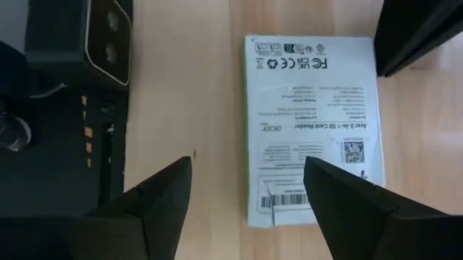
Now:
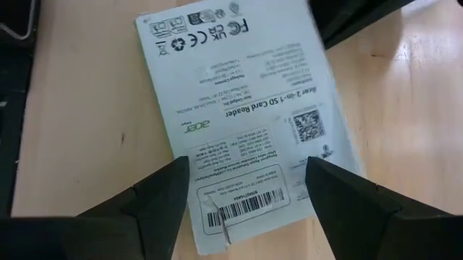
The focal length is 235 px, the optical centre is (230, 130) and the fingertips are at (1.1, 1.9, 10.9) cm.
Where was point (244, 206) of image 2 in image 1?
[291, 199]
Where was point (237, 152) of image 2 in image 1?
[296, 156]
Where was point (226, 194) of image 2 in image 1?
[280, 186]
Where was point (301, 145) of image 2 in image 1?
[344, 165]
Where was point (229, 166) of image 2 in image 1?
[288, 165]
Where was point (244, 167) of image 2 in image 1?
[299, 169]
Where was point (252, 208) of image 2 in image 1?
[297, 202]
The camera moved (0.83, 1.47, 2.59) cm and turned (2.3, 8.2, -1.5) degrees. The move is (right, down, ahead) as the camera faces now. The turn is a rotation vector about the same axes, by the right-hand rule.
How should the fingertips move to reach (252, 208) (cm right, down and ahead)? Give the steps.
Match in image 1: (297, 202)
Lens distortion: small
Without the rotation = (297, 202) rotated by (-2.3, -8.2, 1.5) degrees = (260, 211)
Shift in x = 260 - 252 = 8 px, too small to triangulate
Estimated depth: about 10.7 cm
Right of the camera = (x - centre x) * depth / focal length = (252 - 230) * 10.7 / 235 = 1.0 cm
Down from the camera = (y - centre y) * depth / focal length = (208 - 130) * 10.7 / 235 = 3.6 cm
From the fingertips = (right, down, depth) - fingertips = (1.0, 3.6, 10.7) - (1.1, 1.9, 10.9) = (-0.1, 1.7, -0.2) cm
Would the fingertips close on that exact spot? maybe
